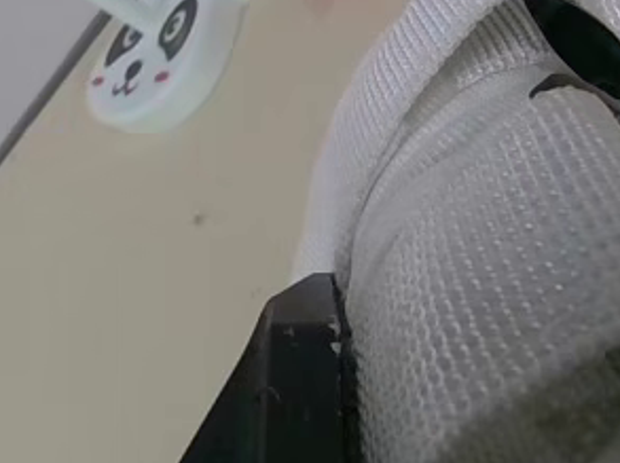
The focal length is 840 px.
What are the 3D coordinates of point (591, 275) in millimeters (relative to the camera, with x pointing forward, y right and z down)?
(58, 19, 3)

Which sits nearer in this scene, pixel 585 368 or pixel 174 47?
pixel 585 368

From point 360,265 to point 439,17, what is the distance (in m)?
0.031

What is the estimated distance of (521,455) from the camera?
6.0 cm

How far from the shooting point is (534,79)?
8.6 cm

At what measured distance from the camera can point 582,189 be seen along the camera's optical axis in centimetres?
6.1

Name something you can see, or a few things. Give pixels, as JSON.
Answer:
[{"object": "white mesh strap", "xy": [618, 364]}]

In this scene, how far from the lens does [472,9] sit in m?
0.093

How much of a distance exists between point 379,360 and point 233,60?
0.297 metres

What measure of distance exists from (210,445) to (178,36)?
0.325 metres

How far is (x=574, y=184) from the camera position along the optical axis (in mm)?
62

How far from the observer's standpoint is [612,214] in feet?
0.193

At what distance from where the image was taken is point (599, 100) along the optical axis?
3.03 inches

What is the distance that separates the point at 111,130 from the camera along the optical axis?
43.2cm

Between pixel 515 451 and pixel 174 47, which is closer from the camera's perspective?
pixel 515 451

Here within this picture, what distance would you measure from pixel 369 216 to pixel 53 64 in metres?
0.609

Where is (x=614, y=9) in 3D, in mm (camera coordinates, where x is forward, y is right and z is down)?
(101, 37, -27)

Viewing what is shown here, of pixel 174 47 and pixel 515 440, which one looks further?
pixel 174 47
